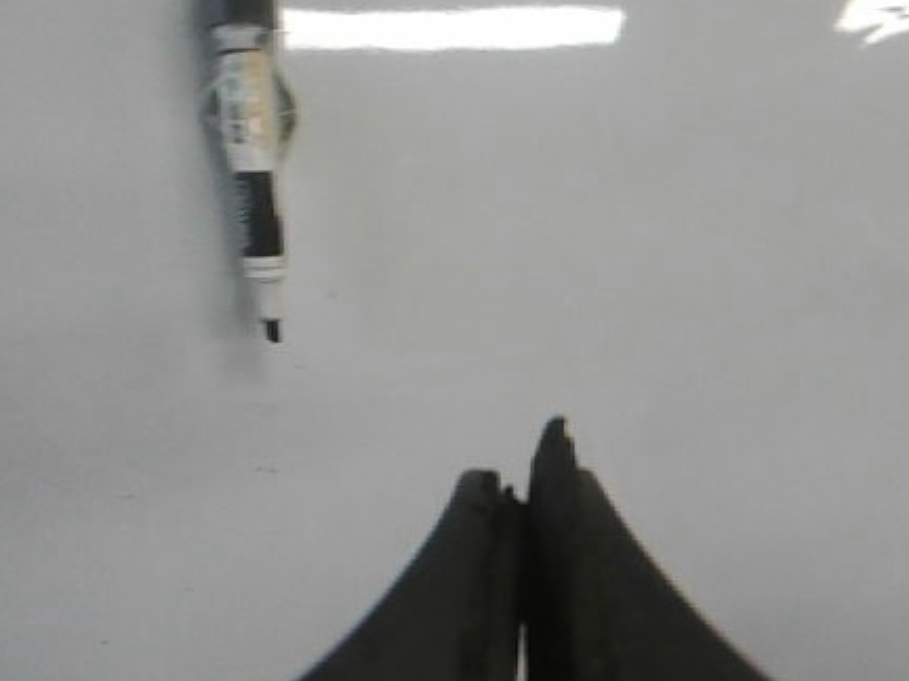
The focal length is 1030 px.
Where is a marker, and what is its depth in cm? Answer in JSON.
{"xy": [251, 101], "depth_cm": 32.0}
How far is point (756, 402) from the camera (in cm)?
42.7
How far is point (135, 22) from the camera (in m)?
0.330
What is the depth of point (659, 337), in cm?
40.8
